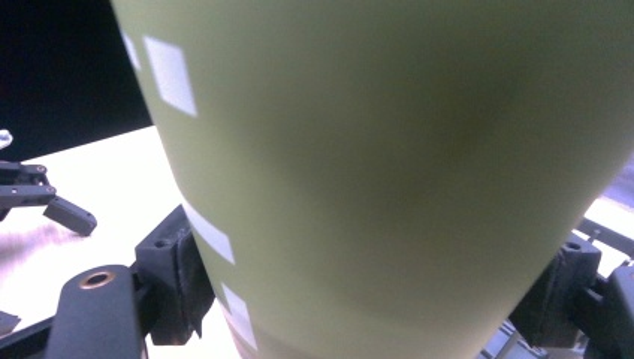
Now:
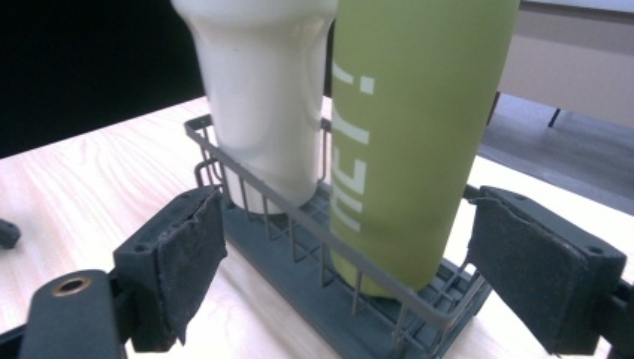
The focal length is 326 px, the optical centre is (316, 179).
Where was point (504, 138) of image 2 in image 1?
hidden
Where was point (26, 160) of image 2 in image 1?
[93, 151]
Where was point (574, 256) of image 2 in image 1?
on the gripper
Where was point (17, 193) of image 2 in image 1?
[87, 183]
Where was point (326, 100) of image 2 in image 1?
hidden
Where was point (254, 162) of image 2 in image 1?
hidden
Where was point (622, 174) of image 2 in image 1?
out of view
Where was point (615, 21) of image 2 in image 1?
out of view
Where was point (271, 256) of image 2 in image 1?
hidden
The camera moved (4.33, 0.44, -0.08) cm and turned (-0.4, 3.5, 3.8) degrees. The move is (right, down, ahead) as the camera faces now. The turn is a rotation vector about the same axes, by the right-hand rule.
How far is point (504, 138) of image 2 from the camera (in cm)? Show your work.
Same point in image 1: hidden, so can't triangulate
Depth by eye ≈ 183.3 cm
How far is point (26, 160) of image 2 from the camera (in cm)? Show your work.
Same point in image 1: (93, 151)
Lens distortion: small
With the camera's turn undone = (93, 151) rotated by (0.4, -3.5, -3.8) degrees = (61, 164)
Disparity in x = 61 - 26 = 35 px
Pixels from centre = 61 - 316 = -255 px
Depth = (focal length · move right - pixels from centre · move ahead) / disparity = (326 · 4.33 - (-255) · (-0.08)) / 35 = (1411.58 - 20.4) / 35 = 1391.18 / 35 = 39.7 cm
